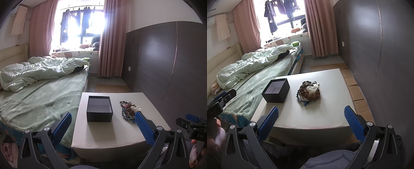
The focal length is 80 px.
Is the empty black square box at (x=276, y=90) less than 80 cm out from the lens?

yes

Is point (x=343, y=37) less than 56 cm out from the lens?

no

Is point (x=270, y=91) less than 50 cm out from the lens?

yes

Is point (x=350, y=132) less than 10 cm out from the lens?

no

